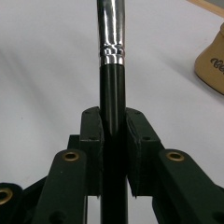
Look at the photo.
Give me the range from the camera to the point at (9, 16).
Approximately 0.327 m

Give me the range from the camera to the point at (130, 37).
Approximately 0.323 m

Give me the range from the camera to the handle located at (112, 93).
Approximately 0.082 m

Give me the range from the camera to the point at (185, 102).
Approximately 0.243 m

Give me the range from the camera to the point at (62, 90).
Approximately 0.231 m

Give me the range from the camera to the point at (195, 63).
Approximately 0.273 m

